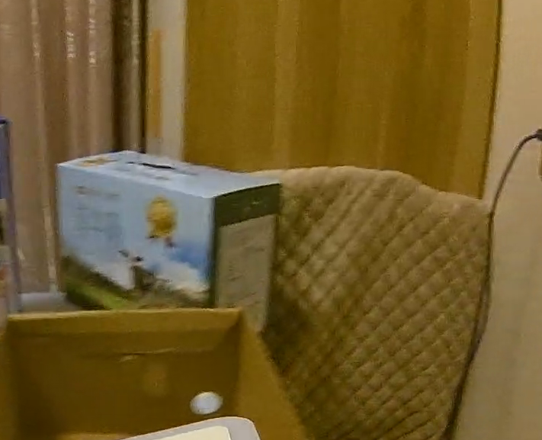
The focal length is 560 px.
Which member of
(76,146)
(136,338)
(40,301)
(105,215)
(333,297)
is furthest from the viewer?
(76,146)

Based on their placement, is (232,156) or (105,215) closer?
(105,215)

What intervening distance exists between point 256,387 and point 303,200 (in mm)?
399

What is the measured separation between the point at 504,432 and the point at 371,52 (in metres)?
0.606

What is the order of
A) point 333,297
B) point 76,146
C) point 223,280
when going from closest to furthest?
point 223,280 < point 333,297 < point 76,146

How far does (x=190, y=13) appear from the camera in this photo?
0.738m

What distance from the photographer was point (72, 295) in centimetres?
74.7

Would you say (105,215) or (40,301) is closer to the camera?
(105,215)

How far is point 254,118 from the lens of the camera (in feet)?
2.613

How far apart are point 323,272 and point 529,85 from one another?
1.434ft

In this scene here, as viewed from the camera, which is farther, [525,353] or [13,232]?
[525,353]

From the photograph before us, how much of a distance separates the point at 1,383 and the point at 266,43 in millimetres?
567

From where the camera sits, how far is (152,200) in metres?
0.622

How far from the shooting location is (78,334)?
45.5 cm

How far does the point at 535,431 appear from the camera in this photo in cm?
74.8

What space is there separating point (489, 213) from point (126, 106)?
0.991 meters

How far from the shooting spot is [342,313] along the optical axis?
0.831 metres

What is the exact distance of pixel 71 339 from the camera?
454mm

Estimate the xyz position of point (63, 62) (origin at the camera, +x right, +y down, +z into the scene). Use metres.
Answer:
(-0.531, -0.447, 1.446)

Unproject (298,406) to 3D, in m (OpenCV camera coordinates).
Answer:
(0.046, 0.277, 0.830)

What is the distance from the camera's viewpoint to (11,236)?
610mm

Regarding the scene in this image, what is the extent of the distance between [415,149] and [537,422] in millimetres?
442

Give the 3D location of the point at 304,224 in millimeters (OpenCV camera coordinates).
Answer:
(47, 5, 802)
